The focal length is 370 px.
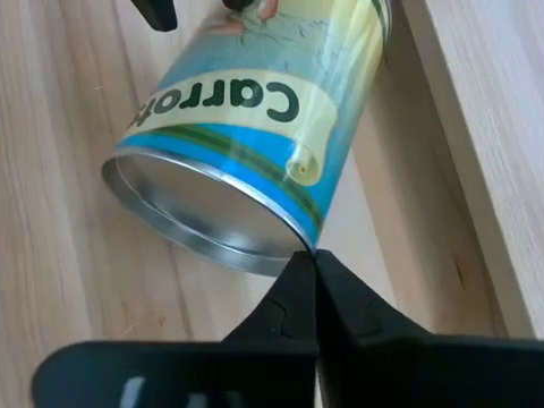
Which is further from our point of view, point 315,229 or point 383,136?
point 383,136

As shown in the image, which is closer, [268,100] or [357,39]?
[268,100]

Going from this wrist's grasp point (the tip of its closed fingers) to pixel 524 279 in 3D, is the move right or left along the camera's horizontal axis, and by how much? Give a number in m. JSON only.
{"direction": "right", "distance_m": 0.092}

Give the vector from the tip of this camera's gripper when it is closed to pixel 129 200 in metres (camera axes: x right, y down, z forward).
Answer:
(-0.058, -0.021, 0.013)

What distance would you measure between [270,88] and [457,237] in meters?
0.154

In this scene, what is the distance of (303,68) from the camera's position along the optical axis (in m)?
0.100

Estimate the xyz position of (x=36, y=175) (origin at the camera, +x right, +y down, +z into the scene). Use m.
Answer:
(-0.089, -0.011, 0.139)

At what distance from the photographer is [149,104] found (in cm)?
10.1

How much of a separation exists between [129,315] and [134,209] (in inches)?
1.75

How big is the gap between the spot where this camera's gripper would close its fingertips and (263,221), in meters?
0.022

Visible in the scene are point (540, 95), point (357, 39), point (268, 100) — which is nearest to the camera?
point (268, 100)

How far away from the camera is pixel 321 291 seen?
8.3cm

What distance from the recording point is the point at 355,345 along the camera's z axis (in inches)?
2.37

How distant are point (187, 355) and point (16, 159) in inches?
5.48

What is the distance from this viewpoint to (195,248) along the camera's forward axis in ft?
0.427

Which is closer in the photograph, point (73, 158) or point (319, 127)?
point (319, 127)

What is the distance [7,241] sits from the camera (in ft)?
0.430

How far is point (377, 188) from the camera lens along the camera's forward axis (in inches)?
7.46

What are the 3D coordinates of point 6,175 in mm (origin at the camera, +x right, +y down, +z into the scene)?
(-98, -11, 135)

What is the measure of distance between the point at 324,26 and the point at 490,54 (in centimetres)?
10.8

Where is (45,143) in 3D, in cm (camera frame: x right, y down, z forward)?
(-8.7, -2.3, 14.2)

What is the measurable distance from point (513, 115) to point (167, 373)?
0.614 ft

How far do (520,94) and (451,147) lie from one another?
0.046 meters

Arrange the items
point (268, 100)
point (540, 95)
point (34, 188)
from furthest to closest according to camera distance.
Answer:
point (540, 95) → point (34, 188) → point (268, 100)

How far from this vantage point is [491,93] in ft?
0.539

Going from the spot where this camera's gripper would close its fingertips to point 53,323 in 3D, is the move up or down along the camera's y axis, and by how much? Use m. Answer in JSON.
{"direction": "down", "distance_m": 0.023}

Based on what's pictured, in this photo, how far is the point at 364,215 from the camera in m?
0.183
